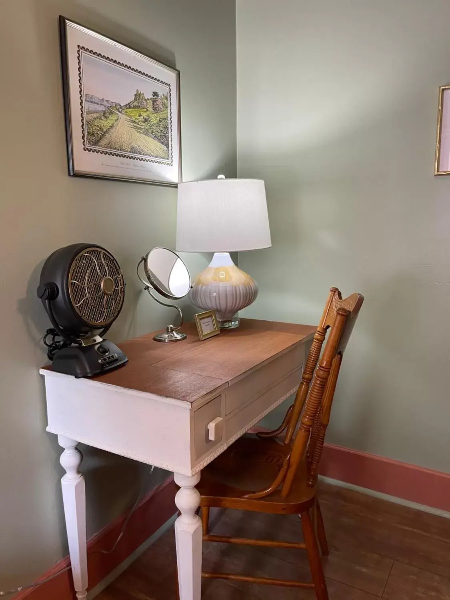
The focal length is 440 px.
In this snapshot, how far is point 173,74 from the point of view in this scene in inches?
65.0

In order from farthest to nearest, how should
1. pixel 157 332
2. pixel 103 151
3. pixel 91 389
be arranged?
pixel 157 332 → pixel 103 151 → pixel 91 389

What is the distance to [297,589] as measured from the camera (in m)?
1.47

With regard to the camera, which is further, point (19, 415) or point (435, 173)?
point (435, 173)

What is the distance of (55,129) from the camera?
1.25m

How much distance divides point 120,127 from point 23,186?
43cm

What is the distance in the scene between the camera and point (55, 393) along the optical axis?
1.22 metres

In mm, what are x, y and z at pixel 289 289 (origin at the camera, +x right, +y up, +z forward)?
(309, 51, 2107)

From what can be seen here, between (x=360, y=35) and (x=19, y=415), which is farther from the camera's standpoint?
(x=360, y=35)

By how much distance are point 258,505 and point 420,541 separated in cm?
88

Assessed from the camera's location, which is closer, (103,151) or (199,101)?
(103,151)

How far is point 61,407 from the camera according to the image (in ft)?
4.00

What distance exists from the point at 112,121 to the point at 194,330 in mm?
774

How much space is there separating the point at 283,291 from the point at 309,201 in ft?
1.44

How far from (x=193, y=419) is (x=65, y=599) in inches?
33.5

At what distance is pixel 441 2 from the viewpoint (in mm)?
1617

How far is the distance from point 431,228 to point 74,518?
5.31 ft

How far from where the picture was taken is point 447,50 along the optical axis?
1.63m

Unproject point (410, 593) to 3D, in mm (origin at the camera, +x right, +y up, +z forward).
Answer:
(612, -968, 1451)

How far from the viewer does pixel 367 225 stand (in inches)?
73.8

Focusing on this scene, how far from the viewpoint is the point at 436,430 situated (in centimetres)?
183

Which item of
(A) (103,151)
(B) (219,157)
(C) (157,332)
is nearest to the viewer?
(A) (103,151)

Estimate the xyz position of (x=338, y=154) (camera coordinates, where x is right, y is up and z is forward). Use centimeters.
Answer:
(49, 63, 190)
